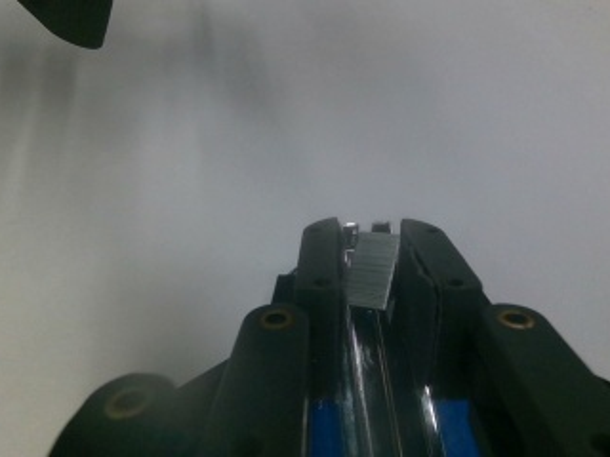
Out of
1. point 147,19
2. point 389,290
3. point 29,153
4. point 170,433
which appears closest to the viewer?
point 170,433

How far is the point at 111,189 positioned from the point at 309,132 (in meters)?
0.091

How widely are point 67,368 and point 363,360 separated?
4.22 inches

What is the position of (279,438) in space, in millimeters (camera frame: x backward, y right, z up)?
(-47, -3, -24)

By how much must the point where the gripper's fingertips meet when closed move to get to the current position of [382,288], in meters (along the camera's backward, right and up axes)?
(0.021, 0.001, -0.007)

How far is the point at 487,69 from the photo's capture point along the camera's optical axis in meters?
0.216

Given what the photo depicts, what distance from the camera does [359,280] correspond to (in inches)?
3.61

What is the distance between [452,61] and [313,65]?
0.076 metres

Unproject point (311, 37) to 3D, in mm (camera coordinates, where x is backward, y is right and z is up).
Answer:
(-238, 4, 110)

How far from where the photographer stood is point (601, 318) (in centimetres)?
13.9

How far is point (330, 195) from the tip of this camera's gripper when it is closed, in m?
0.067

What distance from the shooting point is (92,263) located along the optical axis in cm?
16.3

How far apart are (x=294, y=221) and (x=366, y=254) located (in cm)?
8.0

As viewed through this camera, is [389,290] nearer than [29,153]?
Yes

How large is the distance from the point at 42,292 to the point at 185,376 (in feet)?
0.214

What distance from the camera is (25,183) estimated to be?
18.7cm

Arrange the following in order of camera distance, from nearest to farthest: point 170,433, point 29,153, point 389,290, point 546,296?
point 170,433 → point 389,290 → point 546,296 → point 29,153

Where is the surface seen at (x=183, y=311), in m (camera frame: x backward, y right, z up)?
(-0.151, -0.043, -0.030)

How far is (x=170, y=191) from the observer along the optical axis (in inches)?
7.11

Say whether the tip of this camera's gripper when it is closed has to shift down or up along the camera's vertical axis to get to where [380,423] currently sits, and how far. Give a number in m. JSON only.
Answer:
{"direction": "down", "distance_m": 0.032}

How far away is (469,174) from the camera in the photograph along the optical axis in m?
0.178

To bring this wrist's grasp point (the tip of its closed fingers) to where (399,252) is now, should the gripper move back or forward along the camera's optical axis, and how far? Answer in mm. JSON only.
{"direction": "back", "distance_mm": 19}

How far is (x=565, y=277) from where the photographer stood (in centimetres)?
14.9

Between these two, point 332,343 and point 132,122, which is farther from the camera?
point 132,122

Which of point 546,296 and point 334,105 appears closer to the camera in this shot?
point 546,296

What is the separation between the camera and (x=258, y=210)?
17.3cm

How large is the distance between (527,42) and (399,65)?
78 mm
